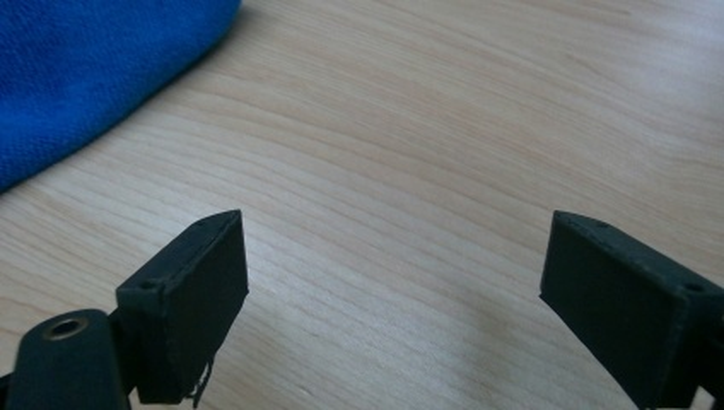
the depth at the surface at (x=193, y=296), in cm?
Approximately 6.7 centimetres.
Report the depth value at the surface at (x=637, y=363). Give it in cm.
Approximately 6.7 centimetres.
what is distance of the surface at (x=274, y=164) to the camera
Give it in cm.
Approximately 14.7 centimetres.
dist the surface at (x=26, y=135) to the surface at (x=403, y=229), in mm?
Approximately 145 millimetres.
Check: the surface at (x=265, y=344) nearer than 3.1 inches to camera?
No.
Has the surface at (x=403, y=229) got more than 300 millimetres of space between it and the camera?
No.
